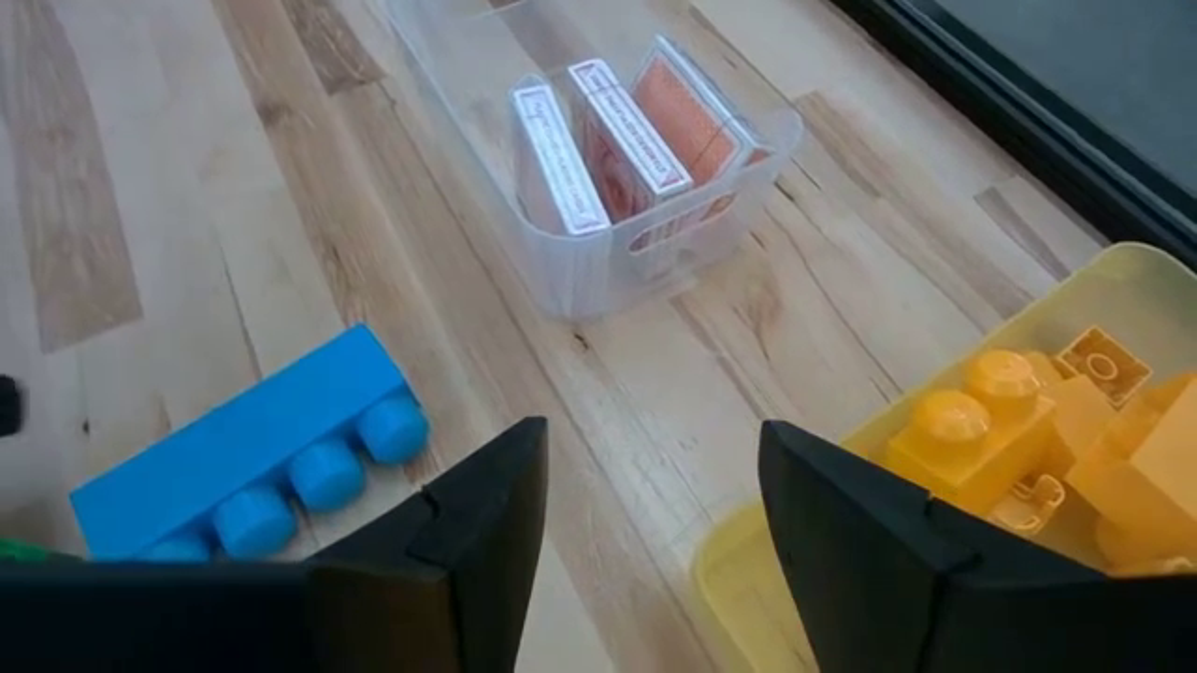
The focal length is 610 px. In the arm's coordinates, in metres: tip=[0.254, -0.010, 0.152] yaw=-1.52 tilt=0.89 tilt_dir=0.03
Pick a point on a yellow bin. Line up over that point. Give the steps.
Yellow bin: pixel (1128, 296)
Spot straight below the gripper: (617, 589)
Offset right in the picture ≈ 0.235 m
Offset up in the picture ≈ 0.119 m
Picture right, in the arm's axes = (cos(yaw), sin(yaw)) = (cos(-1.52), sin(-1.52)) = (0.051, -0.999)
Picture up, in the arm's axes = (-sin(yaw), cos(yaw)) = (0.999, 0.051)
Move = offset right × picture right + offset up × picture up = 0.235 × (0.051, -0.999) + 0.119 × (0.999, 0.051) = (0.131, -0.229) m
New position = tip + move = (0.254, -0.010) + (0.131, -0.229) = (0.385, -0.239) m
Distance to move = √(0.131² + (-0.229)²) = 0.264 m
Already lined up (within 0.02 m)? 0.264 ≥ 0.02, so no
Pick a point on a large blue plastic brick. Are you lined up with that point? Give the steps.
Large blue plastic brick: pixel (189, 503)
Spot straight below the gripper: (617, 589)
Offset right in the picture ≈ -0.168 m
Offset up in the picture ≈ 0.026 m
Picture right, in the arm's axes = (cos(yaw), sin(yaw)) = (cos(-1.52), sin(-1.52)) = (0.051, -0.999)
Picture up, in the arm's axes = (-sin(yaw), cos(yaw)) = (0.999, 0.051)
Move = offset right × picture right + offset up × picture up = -0.168 × (0.051, -0.999) + 0.026 × (0.999, 0.051) = (0.017, 0.169) m
New position = tip + move = (0.254, -0.010) + (0.017, 0.169) = (0.271, 0.159) m
Distance to move = √(0.017² + 0.169²) = 0.170 m
Lined up (within 0.02 m)? 0.170 ≥ 0.02, so no
